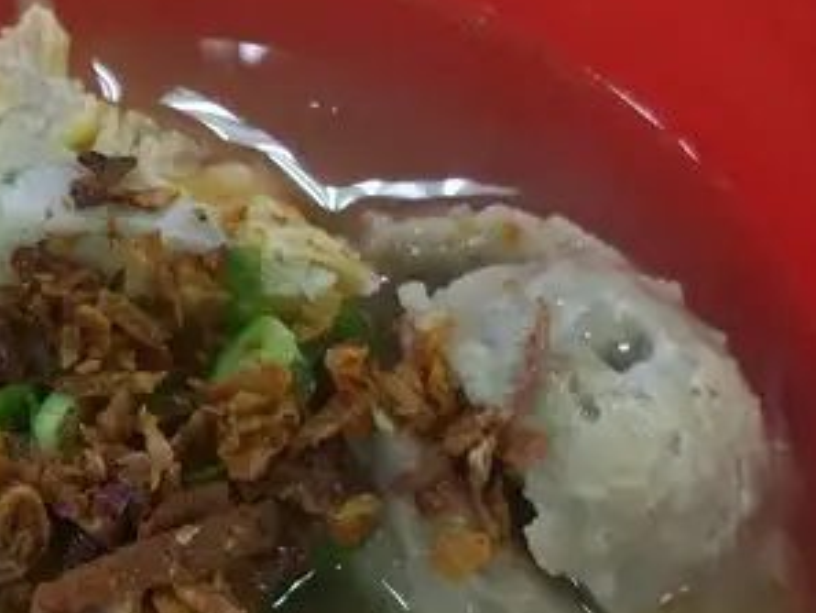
Q: How much distance separates the camera from the round meatball at [611, 419]?
a) 88 millimetres
b) 161 millimetres
c) 295 millimetres
A: c
Q: Depth to the surface at [457, 320], please.
a) 308 millimetres
b) 672 millimetres
c) 64 millimetres
d) 141 millimetres
A: a
Q: Based on this photo, what's the distance between the round meatball at [611, 419] and the surface at [539, 180]?
a) 30 millimetres
b) 57 millimetres
A: b
Q: How far are the surface at [457, 320] and the surface at [70, 435] from each other?
a) 186 millimetres
b) 90 millimetres
c) 44 millimetres
d) 21 millimetres
A: c
Q: Which of these two is further from the camera: the surface at [534, 441], the surface at [539, 180]?
a) the surface at [539, 180]
b) the surface at [534, 441]
A: a
Q: Determine whether the surface at [70, 435] is positioned at a distance of less than 190 millimetres from the camera.
a) No
b) Yes
A: a
